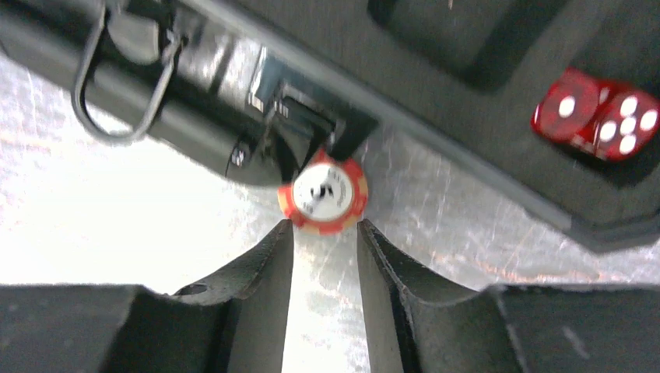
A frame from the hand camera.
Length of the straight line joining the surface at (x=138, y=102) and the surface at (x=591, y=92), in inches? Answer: About 5.6 in
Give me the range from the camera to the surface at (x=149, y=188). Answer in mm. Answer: About 153 mm
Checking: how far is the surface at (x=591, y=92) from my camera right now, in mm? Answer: About 91 mm
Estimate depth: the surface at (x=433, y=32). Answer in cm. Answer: About 9.9 cm
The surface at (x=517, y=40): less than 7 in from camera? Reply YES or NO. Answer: YES
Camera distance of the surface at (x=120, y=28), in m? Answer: About 0.106 m
